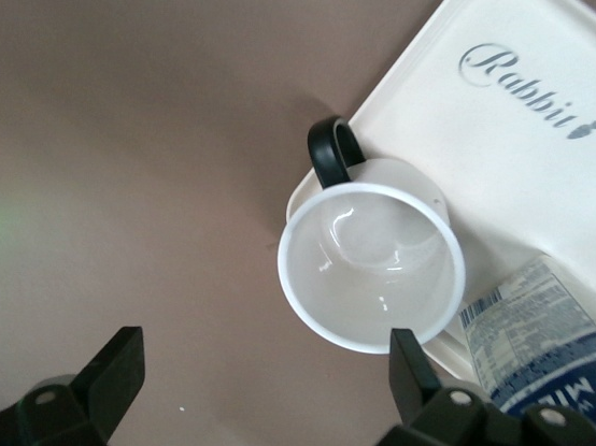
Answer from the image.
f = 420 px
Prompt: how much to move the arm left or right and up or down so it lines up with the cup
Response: Shift it 6.7 cm right and 0.1 cm up.

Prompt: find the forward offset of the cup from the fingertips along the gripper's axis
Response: Roughly 14.0 cm.

